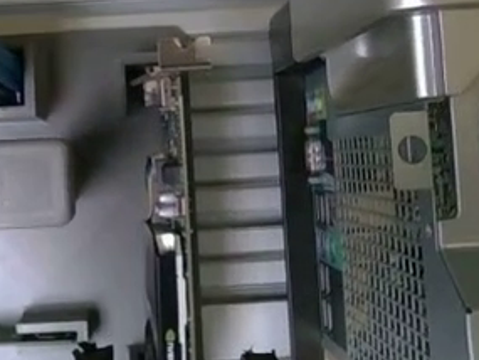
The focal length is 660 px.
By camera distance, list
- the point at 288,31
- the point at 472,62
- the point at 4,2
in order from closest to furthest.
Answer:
the point at 472,62
the point at 288,31
the point at 4,2

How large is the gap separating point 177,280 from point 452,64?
0.14 meters

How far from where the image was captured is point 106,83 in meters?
0.35

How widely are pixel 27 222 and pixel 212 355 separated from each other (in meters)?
0.18

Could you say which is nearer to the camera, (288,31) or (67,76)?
(288,31)

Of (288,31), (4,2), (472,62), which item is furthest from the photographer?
(4,2)

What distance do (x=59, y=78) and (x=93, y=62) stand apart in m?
0.02

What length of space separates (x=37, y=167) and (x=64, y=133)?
5.63 inches

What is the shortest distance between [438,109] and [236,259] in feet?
0.57

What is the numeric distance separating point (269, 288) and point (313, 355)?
0.130 feet

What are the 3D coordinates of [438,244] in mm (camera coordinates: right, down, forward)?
(59, 19, 218)

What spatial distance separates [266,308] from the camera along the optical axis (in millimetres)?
369

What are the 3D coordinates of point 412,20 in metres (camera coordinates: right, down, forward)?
(0.052, -0.048, 0.207)

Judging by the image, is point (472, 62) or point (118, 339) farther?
point (118, 339)

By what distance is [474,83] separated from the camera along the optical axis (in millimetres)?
216

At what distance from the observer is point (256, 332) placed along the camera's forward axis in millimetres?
369

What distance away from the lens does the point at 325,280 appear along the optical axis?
34.1 cm

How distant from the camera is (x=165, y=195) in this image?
0.930ft

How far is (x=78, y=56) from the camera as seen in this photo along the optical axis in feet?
1.13

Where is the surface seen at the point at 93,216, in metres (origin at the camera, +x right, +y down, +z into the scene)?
(-0.078, 0.019, 0.347)

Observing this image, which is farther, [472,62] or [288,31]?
[288,31]

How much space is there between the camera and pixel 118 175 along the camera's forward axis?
13.73 inches

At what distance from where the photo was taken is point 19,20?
0.34 meters
